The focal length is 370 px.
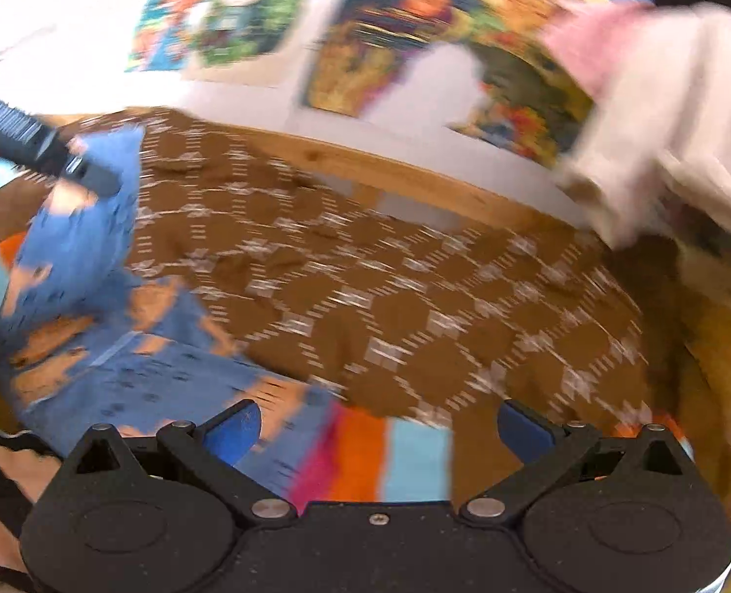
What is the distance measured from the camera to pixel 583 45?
36.5cm

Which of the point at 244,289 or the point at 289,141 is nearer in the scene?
the point at 244,289

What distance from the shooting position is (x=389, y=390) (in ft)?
1.020

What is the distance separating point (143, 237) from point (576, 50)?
2.087 ft

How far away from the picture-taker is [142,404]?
0.216m

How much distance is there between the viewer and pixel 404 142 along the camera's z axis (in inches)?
24.78

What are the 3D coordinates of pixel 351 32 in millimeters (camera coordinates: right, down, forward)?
(-32, -511, 572)

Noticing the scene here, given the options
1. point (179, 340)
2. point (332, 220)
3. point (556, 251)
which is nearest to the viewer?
point (179, 340)

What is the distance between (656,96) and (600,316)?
0.272 m

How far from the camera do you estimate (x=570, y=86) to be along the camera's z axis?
1.730ft

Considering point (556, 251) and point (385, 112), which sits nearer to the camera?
point (556, 251)

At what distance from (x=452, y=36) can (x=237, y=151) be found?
0.444m

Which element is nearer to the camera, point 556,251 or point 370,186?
point 556,251

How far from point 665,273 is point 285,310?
48.5 cm

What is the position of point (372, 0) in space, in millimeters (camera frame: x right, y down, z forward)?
(6, -582, 542)

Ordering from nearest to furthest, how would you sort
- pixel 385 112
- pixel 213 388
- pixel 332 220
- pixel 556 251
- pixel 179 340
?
pixel 213 388
pixel 179 340
pixel 556 251
pixel 332 220
pixel 385 112

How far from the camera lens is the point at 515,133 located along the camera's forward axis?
0.585m

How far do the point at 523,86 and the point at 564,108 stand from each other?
3.45 inches

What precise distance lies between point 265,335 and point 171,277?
12.6 cm

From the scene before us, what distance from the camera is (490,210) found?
57.2cm

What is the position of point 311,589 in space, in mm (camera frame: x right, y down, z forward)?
(-8, 39, 37)

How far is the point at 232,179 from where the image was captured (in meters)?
0.509

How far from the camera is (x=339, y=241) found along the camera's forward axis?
52.9 centimetres
